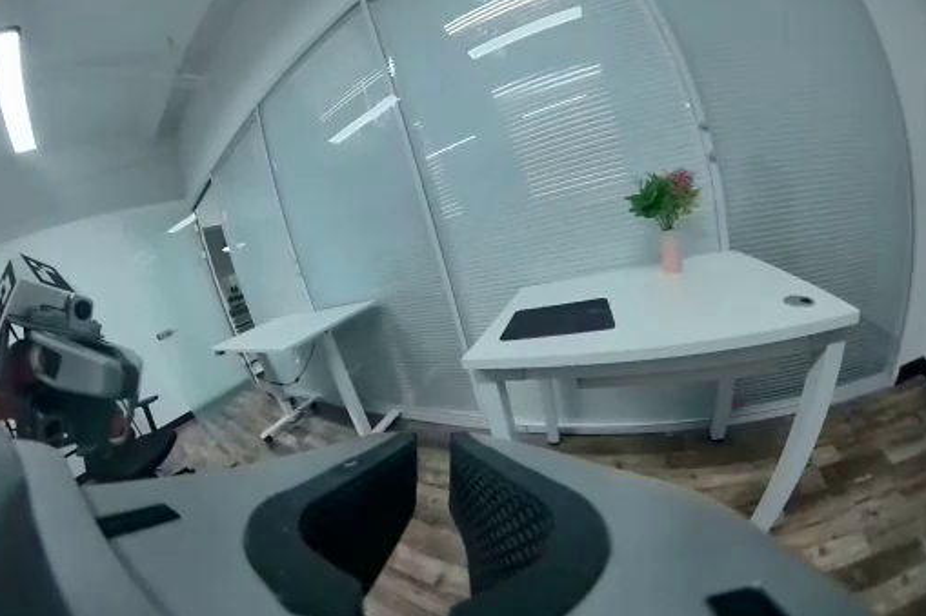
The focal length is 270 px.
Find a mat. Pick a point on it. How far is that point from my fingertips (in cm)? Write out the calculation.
Where the fingertips would meet: at (423, 425), depth ≈ 10.7 cm
Mat: at (559, 320), depth ≈ 65.5 cm
Forward = object depth - fingertip depth = 65.5 - 10.7 = 54.8 cm
Right of the fingertips ≈ 30.5 cm
Down from the fingertips ≈ 0.8 cm
Distance = sqrt(forward^2 + right^2 + down^2) = sqrt(54.8^2 + 30.5^2 + 0.8^2) = 62.7 cm
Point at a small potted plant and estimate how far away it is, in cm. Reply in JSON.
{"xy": [664, 209], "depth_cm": 62.0}
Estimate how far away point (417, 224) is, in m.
1.28
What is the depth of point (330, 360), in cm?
136.4
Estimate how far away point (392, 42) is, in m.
1.03
